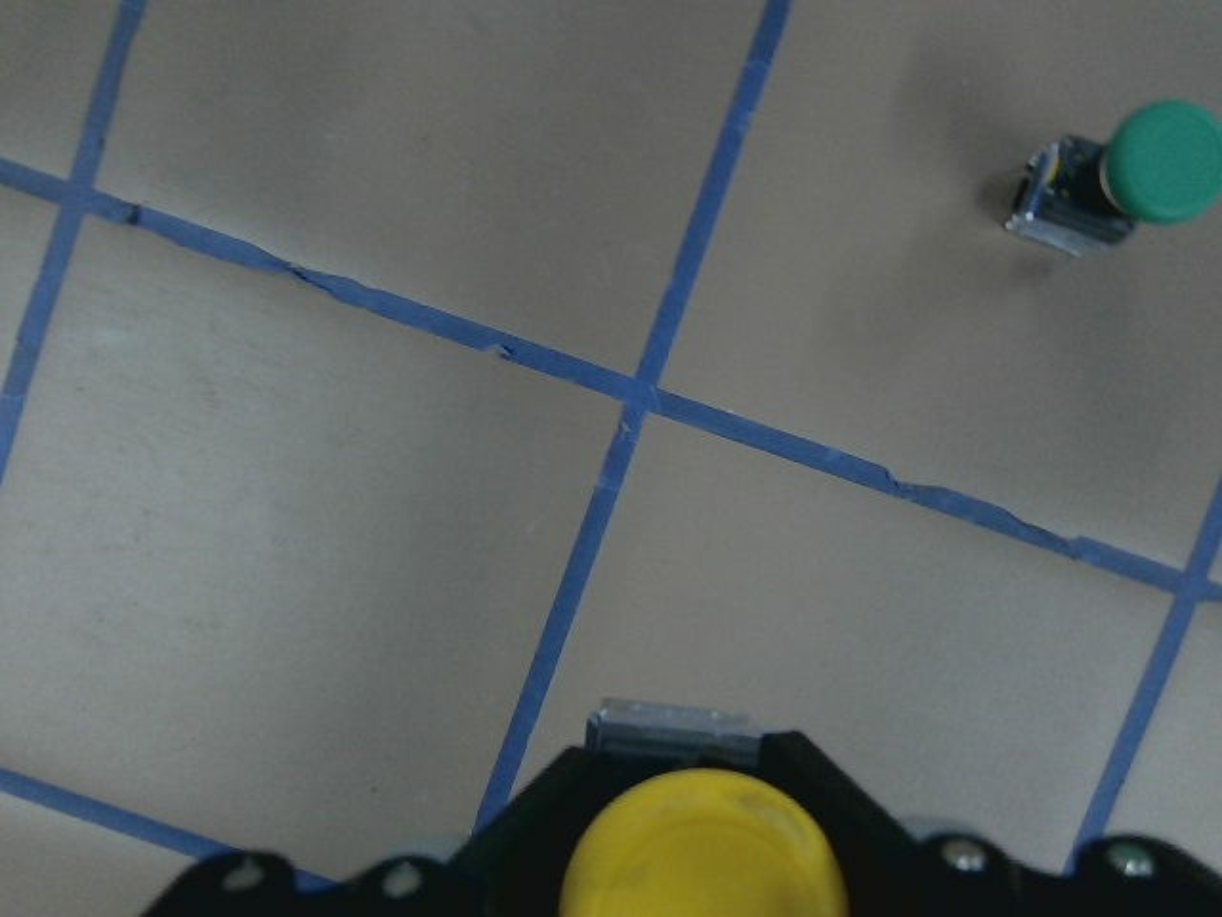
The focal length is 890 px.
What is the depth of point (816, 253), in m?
0.35
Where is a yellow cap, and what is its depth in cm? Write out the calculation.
Pixel: (697, 841)
Edges: (579, 843), (827, 843)
Size in pixels = 827 - 579 = 248 px
Actual size ≈ 3.5 cm
Depth = focal length × actual size / size in pixels = 890 × 3.5 / 248 = 12.6 cm
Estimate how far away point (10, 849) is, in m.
0.38
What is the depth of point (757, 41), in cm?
34.6
